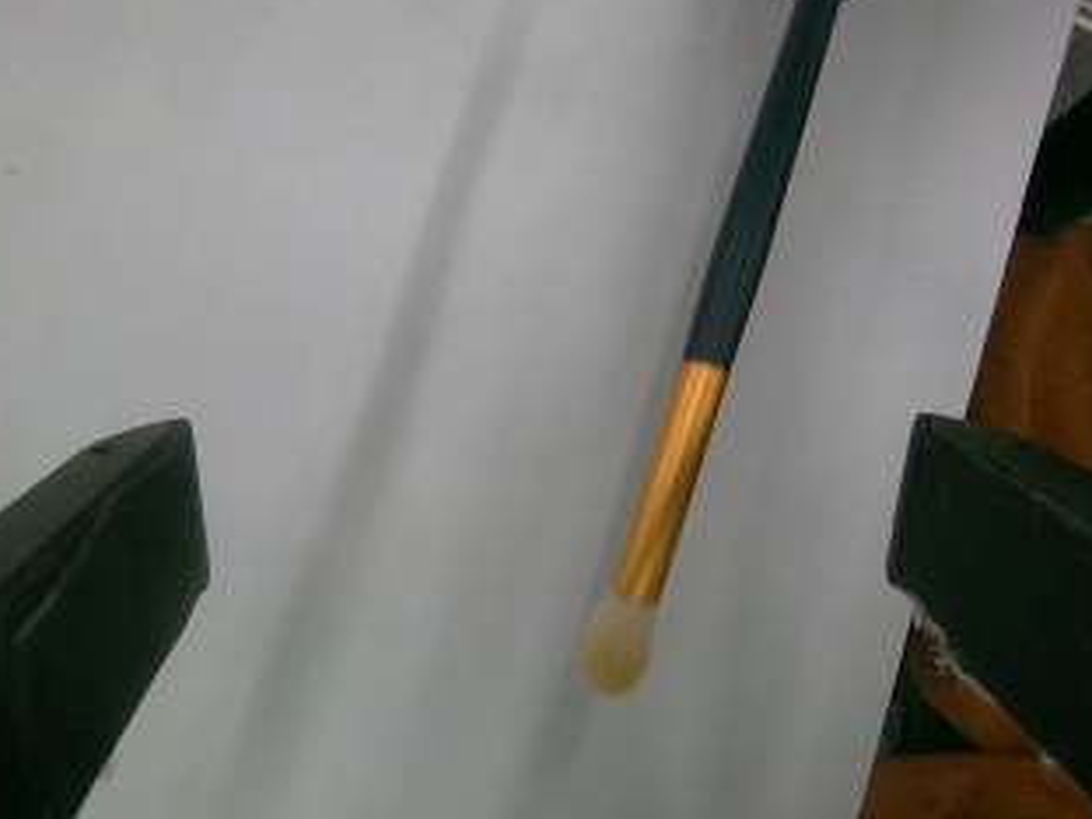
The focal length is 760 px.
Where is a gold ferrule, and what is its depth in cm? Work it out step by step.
Location: (677, 463)
Opposite edges: (634, 599), (706, 365)
Span in the image = √((706 − 634)² + (599 − 365)²) = 245 px
True span ≈ 3.7 cm
Distance from the camera = focal length × true span ÷ span in the image = 760 × 3.7 ÷ 245 = 11.5 cm
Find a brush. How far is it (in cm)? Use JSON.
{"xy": [722, 330], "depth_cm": 11.4}
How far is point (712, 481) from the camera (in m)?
0.18
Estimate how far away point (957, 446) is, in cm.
8.1
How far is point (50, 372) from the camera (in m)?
0.16
